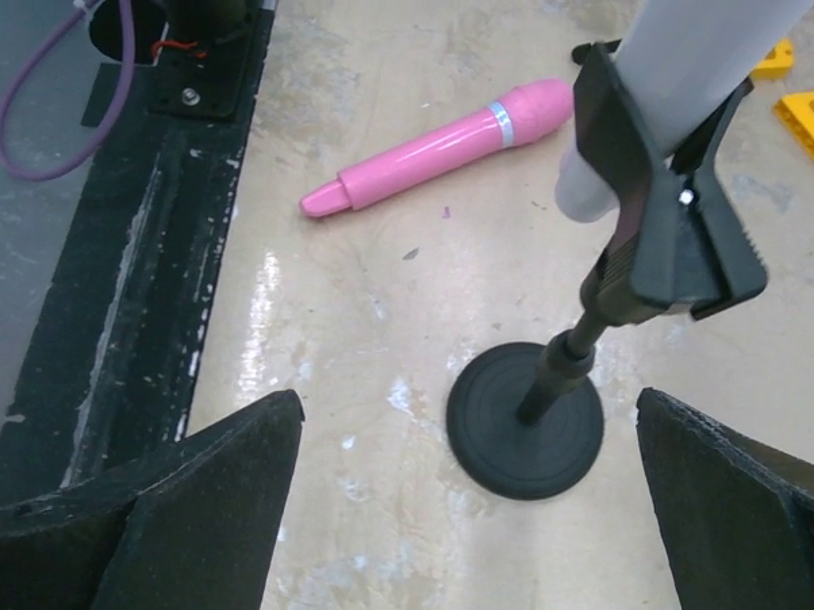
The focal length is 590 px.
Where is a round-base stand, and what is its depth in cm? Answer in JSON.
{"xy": [526, 460], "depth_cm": 39.2}
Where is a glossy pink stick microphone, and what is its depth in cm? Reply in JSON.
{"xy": [526, 114], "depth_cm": 46.5}
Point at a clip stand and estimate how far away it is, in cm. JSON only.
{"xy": [678, 264], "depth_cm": 15.8}
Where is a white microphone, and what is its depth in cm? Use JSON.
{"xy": [698, 41], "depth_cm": 14.0}
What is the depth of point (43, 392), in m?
0.39
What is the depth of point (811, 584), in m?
0.07
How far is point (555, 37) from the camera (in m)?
0.55
